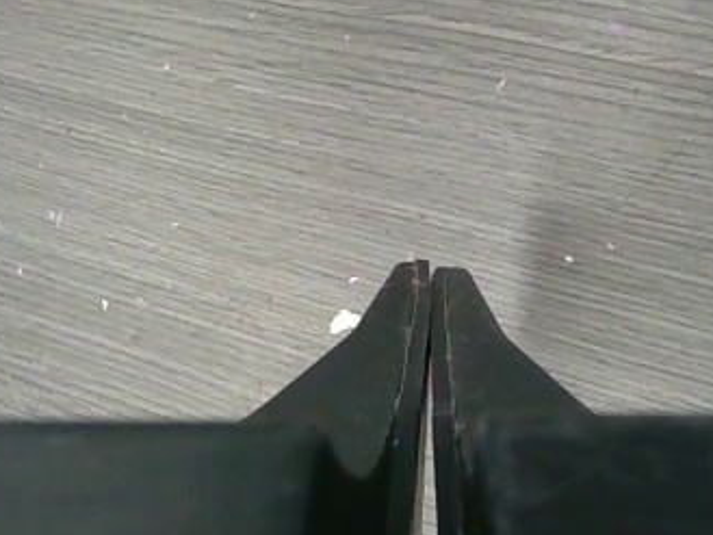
<question>Determine whether the point at (252, 180) is located at a distance greater than 20 inches from the camera. Format: JSON</question>
<answer>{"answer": false}</answer>
<question>I'd like the distance from the camera to the point at (120, 304). Measure in inches. Format: JSON</question>
<answer>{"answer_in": 11.1}</answer>
<question>The point at (313, 24) vs the point at (386, 315): is the first one nearer the camera? Format: JSON</question>
<answer>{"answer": false}</answer>
<question>From the viewpoint of this shot, is the point at (187, 533) under 0.9 inches away? Format: JSON</question>
<answer>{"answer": false}</answer>
<question>Tell me which of the point at (629, 148) and the point at (224, 16) is more distant from the lens. Format: JSON</question>
<answer>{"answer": "point at (224, 16)"}</answer>
